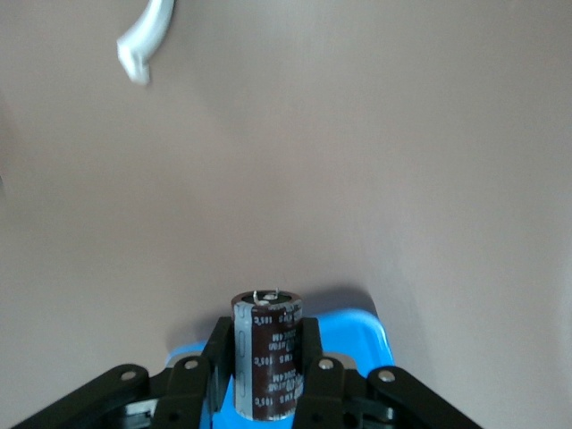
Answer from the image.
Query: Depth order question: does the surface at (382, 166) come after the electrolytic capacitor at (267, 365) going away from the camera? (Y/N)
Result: Y
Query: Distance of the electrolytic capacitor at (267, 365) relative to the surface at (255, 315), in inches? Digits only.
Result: 0.8
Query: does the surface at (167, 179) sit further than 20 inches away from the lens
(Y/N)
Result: N
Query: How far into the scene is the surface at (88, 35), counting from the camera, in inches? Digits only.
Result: 13.0
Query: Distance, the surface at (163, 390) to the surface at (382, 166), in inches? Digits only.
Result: 11.6
